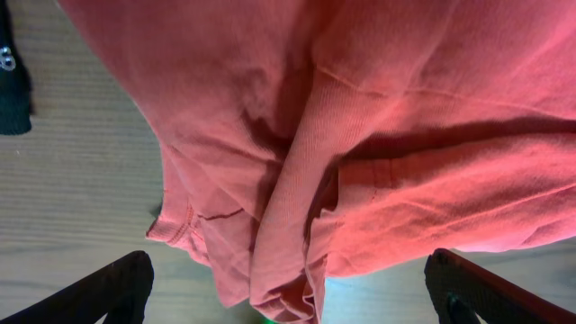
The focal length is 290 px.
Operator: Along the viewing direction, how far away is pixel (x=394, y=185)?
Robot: 0.105 m
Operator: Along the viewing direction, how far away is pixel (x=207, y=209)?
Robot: 0.137 m
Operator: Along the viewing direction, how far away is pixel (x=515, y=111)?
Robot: 0.101 m
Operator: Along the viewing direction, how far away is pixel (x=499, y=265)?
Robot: 0.227 m
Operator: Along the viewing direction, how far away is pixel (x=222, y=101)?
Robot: 0.082 m
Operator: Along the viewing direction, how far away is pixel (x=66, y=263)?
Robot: 0.214 m
